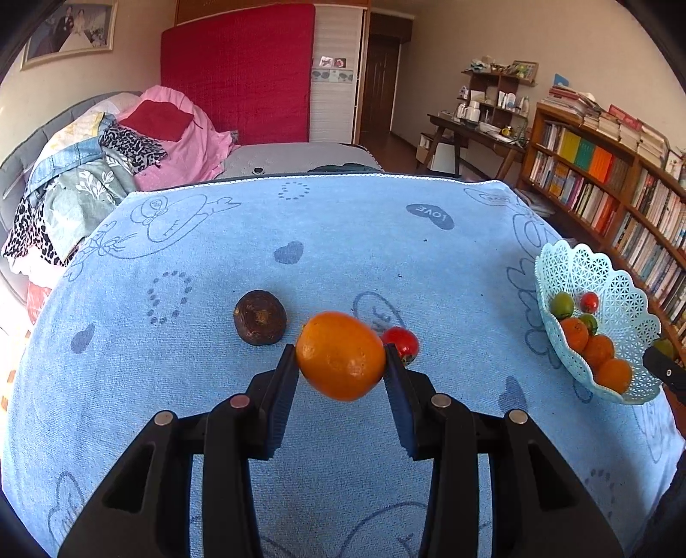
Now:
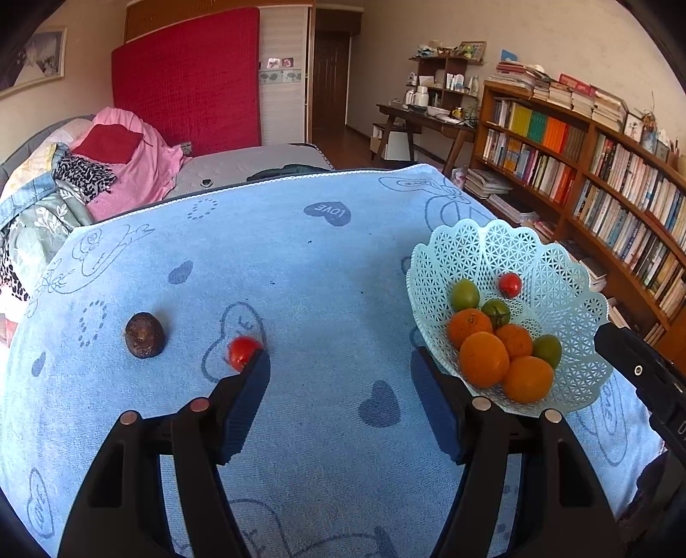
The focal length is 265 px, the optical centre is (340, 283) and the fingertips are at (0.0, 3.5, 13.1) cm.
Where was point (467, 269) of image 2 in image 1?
[559, 285]
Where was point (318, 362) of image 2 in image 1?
[459, 357]
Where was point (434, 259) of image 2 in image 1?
[541, 271]
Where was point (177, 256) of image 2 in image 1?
[281, 234]
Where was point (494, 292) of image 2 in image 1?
[576, 308]
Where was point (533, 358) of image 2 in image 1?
[621, 363]
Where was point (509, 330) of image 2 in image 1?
[601, 340]
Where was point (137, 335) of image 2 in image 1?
[256, 316]
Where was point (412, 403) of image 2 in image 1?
[534, 397]
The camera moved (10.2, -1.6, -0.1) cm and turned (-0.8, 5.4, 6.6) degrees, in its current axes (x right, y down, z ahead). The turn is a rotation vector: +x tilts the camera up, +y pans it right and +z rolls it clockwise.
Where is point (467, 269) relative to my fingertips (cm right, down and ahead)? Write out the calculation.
Match in image 1: (559, 285)
Lens distortion: too large to triangulate
Depth ≈ 26.3 cm
Right of the camera ≈ 13.7 cm
Down from the camera ≈ -1.5 cm
Offset = (right, down, depth) − fingertips = (13.7, -1.5, 26.3) − (0.0, 3.5, 13.1) = (13.7, -5.0, 13.2) cm
Would closing now pinch that exact spot? no
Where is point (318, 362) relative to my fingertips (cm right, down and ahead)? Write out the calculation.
Match in image 1: (459, 357)
Lens distortion: too large to triangulate
Depth ≈ 20.3 cm
Right of the camera ≈ -1.8 cm
Down from the camera ≈ 6.3 cm
Offset = (right, down, depth) − fingertips = (-1.8, 6.3, 20.3) − (0.0, 3.5, 13.1) = (-1.8, 2.8, 7.2) cm
Would closing now pinch that exact spot? no
